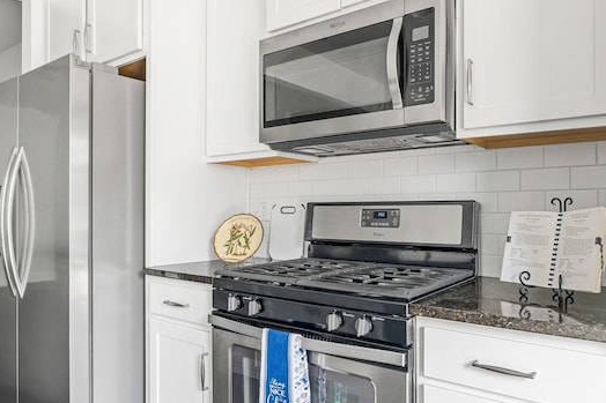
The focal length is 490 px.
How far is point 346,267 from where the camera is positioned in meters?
1.92

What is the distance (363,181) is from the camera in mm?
2225

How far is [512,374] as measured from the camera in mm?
1164

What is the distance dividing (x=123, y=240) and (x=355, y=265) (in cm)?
104

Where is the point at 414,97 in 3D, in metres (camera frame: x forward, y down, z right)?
(1.63, -0.34, 0.37)

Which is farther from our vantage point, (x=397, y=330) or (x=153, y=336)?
(x=153, y=336)

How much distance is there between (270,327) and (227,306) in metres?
0.21

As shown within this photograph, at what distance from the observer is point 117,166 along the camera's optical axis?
216 centimetres

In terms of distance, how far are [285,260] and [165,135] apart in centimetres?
81

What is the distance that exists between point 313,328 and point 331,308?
0.32 ft

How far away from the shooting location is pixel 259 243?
2.37 meters

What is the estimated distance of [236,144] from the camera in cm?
225

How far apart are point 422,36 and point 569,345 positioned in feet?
3.41

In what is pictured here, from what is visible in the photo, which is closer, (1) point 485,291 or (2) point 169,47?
(1) point 485,291

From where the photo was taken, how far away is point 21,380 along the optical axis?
2.24 m

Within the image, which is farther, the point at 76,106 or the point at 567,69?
the point at 76,106

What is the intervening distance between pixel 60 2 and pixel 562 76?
2.57 metres

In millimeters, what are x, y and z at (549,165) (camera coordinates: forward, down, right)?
(1740, -126, 876)

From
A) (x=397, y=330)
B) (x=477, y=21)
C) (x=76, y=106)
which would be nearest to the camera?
(x=397, y=330)

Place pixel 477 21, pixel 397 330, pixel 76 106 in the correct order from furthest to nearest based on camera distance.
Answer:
pixel 76 106 > pixel 477 21 > pixel 397 330

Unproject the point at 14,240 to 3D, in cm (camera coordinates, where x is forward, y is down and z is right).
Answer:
(227, 19, -135)

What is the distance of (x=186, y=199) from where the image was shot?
2.34m

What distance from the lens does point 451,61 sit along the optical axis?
1625 mm
